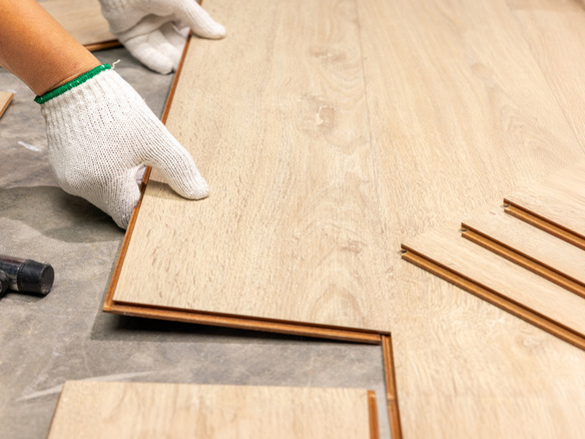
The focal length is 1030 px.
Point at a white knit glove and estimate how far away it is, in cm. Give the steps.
Location: (111, 143)
Edges: (47, 93), (203, 197)
Apparent size = √((203 - 47)² + (197 - 93)²) = 187 px
Real size ≈ 15.0 cm
Depth = focal length × real size / apparent size = 1030 × 15.0 / 187 = 82.6 cm
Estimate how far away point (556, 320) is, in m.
0.744
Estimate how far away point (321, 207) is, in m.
0.846
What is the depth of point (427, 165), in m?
0.896
